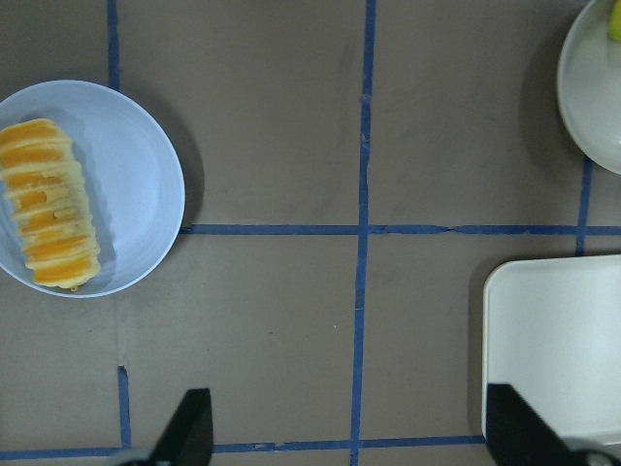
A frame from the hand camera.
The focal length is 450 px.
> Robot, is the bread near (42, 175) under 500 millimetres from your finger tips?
yep
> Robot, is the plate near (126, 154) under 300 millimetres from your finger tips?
nope
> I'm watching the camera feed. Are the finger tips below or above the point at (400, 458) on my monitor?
above
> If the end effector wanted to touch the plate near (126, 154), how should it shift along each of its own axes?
left by 192 millimetres, up by 102 millimetres, forward by 287 millimetres
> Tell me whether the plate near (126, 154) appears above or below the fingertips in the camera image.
above
